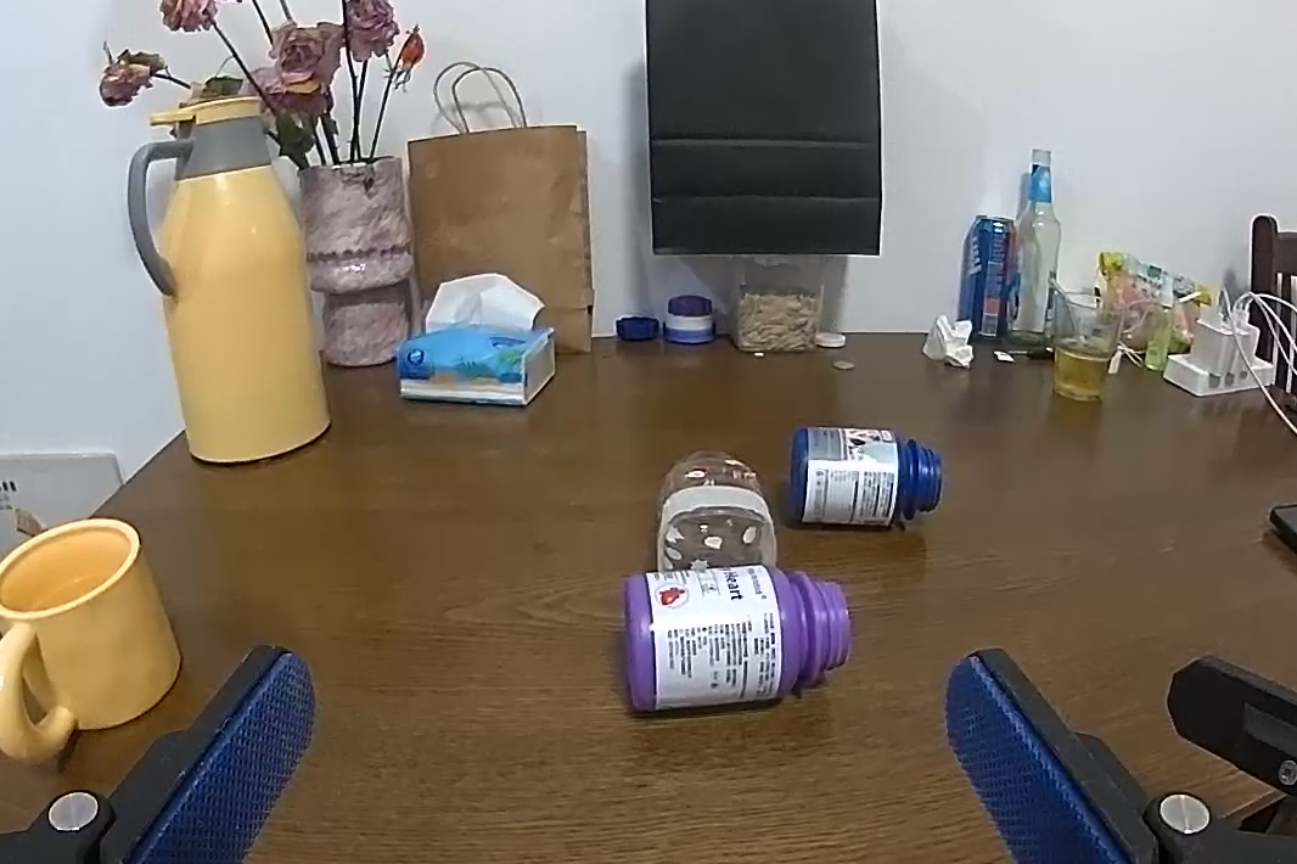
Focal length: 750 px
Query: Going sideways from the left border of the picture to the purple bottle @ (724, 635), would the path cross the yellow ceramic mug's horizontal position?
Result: Yes
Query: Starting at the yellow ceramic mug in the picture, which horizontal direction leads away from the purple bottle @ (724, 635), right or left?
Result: Left
